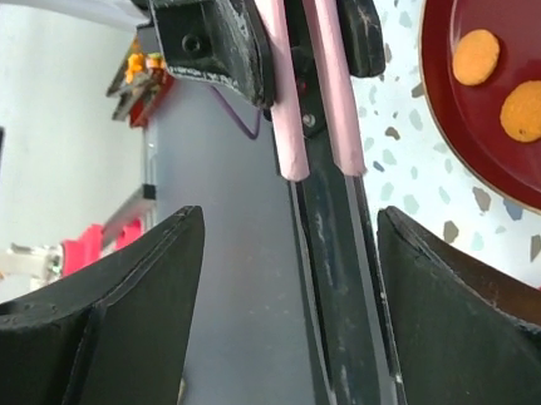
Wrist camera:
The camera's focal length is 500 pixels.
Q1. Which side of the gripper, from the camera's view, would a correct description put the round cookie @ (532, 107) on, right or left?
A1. right

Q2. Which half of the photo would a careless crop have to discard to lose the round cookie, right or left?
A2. right

